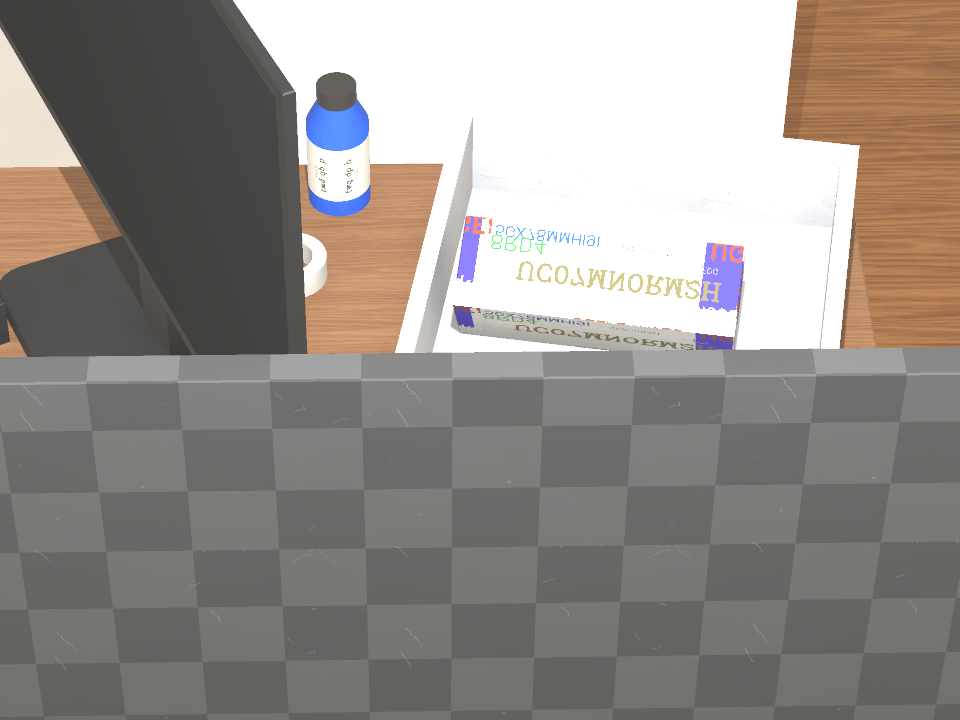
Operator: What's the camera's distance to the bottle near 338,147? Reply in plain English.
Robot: 2.17 m, roughly.
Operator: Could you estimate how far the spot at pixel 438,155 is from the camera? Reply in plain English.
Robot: It's about 2.72 m away.
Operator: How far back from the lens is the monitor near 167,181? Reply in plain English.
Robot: The camera is 1.90 m from the monitor near 167,181.
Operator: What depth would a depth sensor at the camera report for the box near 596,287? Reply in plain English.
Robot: It's about 2.05 m away.
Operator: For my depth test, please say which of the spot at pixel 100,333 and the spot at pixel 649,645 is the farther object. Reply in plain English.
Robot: Probably the spot at pixel 100,333.
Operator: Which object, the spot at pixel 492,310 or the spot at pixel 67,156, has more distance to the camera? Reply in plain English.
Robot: I think the spot at pixel 67,156.
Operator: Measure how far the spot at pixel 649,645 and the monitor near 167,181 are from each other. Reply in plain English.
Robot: approx 0.49 m
